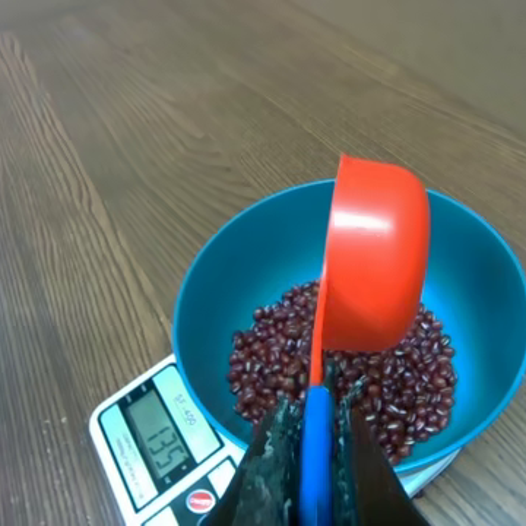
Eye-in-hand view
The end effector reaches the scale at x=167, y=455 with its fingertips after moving 3.7 inches left, 5.6 inches down and 5.0 inches forward.
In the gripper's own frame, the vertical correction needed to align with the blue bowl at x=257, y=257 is 1.8 inches down.
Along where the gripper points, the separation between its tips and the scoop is 1.8 inches.
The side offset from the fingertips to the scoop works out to 0.5 inches right.
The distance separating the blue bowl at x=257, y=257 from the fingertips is 7.9 inches.
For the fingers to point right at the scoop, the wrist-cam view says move up.
